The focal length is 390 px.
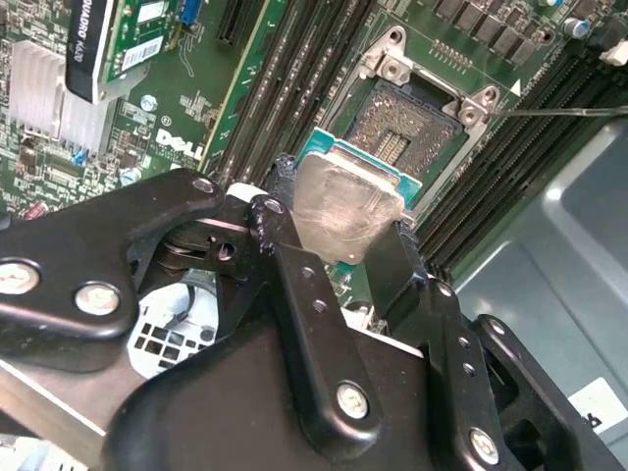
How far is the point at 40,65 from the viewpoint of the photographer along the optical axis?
0.176 meters

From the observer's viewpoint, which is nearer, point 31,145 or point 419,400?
point 419,400

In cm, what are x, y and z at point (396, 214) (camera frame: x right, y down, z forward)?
(3.2, -0.7, 14.6)

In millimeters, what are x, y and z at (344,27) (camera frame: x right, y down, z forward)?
(15, -92, 174)

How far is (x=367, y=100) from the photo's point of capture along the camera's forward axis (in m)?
0.190

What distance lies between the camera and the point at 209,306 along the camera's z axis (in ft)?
0.965

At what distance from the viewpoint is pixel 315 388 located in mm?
61

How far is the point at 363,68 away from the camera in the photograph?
0.183 m

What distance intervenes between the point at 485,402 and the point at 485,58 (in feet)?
0.532

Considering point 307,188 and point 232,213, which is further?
point 307,188

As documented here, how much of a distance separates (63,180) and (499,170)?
9.59 inches

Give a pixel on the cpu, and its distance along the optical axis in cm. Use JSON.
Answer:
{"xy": [348, 211], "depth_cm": 14.6}

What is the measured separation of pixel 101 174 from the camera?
0.219 metres

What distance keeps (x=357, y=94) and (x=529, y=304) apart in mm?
139

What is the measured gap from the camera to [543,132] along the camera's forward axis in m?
0.199

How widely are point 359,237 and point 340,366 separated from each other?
0.090 m

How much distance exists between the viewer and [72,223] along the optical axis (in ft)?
0.232

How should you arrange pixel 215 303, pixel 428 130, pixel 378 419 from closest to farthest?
pixel 378 419 < pixel 428 130 < pixel 215 303
